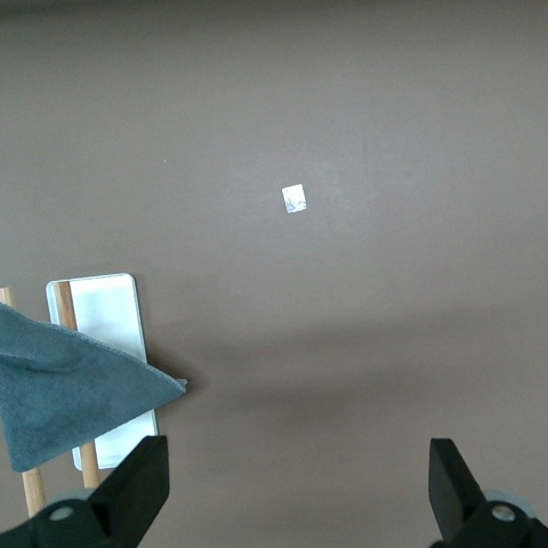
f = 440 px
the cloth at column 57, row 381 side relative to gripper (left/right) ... left
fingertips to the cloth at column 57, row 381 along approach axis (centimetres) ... 25.2
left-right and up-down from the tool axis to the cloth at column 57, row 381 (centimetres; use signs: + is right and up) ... [-25.0, -5.9]
